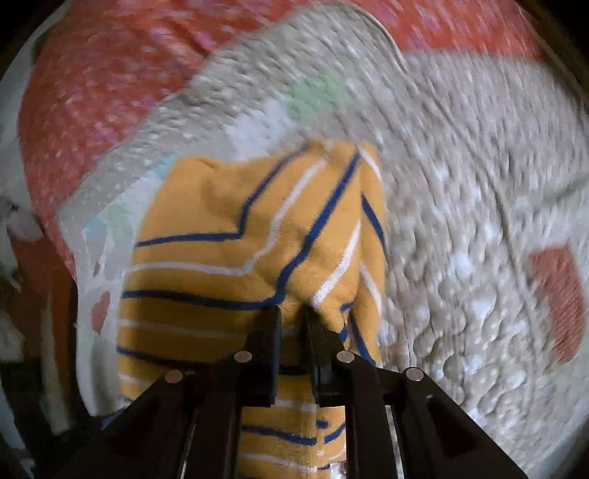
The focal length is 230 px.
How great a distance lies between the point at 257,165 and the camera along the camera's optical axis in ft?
0.476

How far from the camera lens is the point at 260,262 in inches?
4.44

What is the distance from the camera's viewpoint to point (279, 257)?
110mm

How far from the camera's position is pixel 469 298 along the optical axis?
0.096 metres

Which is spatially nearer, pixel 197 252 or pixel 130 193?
pixel 197 252

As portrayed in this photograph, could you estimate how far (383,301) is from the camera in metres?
0.129

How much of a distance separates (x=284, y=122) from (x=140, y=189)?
0.903 feet

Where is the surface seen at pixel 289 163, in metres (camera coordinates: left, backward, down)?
(0.001, -0.134, -0.057)

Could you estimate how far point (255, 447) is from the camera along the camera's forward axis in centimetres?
9.0

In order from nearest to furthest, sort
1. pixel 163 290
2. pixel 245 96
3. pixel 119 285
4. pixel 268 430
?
1. pixel 268 430
2. pixel 163 290
3. pixel 245 96
4. pixel 119 285

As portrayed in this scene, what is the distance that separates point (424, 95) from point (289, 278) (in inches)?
8.72

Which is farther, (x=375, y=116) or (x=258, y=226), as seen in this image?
(x=375, y=116)

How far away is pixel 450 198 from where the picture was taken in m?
0.117

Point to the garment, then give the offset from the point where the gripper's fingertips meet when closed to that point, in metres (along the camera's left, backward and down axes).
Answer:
(257, 236), offset (0.019, 0.010, -0.046)

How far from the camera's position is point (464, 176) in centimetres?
11.8

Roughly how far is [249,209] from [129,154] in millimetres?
345

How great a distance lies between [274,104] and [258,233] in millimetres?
220

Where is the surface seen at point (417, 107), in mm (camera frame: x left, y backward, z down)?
(-119, -156, -137)
